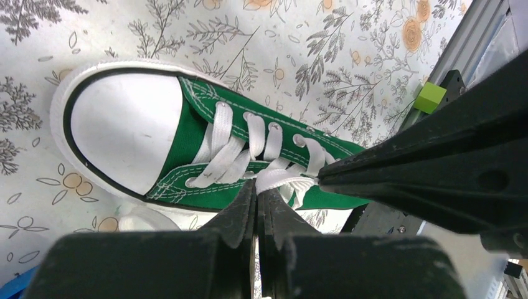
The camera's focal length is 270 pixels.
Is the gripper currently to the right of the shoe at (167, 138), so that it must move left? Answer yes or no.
yes
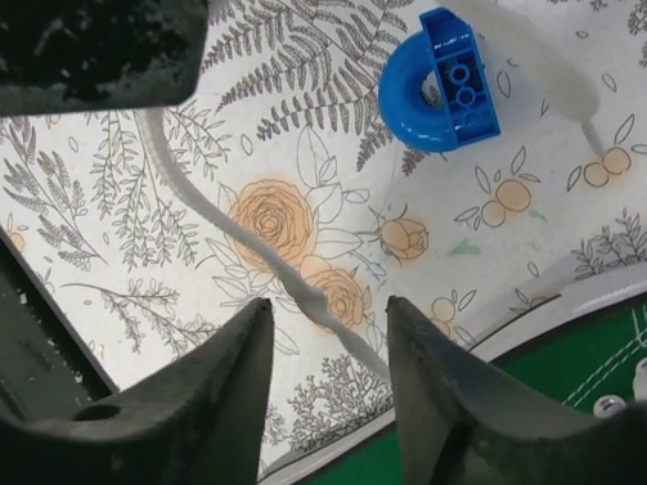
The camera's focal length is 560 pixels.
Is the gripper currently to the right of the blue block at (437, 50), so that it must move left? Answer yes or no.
no
